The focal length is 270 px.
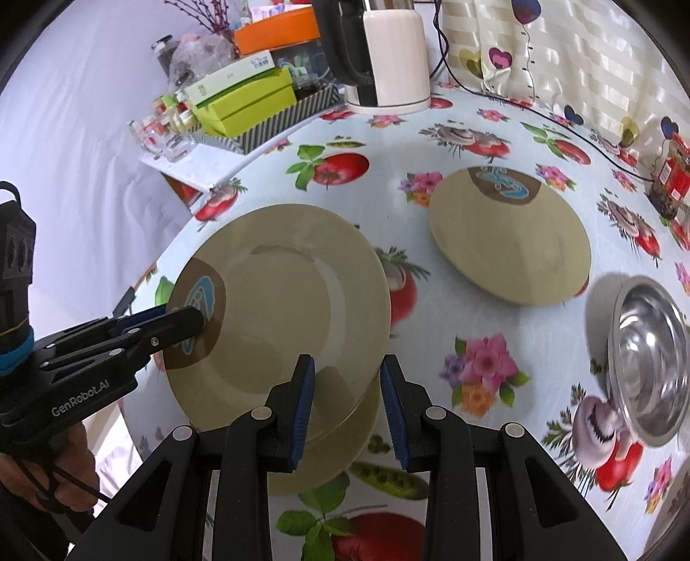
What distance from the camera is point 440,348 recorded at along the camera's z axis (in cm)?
16.0

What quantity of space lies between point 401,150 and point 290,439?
305 millimetres

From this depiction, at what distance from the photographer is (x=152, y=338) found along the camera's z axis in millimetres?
116

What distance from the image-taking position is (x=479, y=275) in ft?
0.53

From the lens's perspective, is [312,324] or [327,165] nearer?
[312,324]

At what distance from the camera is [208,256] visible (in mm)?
158

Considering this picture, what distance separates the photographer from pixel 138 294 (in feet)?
0.85

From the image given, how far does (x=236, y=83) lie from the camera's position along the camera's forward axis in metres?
0.30

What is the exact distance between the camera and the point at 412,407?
0.08 metres

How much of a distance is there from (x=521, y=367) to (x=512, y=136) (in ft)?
1.03

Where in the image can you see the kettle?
(388,56)

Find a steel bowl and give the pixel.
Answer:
(651,363)

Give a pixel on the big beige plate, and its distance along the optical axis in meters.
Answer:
[285,302], 0.145 meters

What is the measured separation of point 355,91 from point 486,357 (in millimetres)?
393

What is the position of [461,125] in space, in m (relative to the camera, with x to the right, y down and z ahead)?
(0.164, -0.234, 0.289)

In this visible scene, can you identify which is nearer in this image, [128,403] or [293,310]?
[293,310]

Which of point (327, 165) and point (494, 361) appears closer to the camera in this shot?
point (494, 361)

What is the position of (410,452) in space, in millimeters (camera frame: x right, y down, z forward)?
(19, 45, 65)

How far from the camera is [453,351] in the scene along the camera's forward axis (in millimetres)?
157

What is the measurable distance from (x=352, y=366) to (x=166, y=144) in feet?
2.13
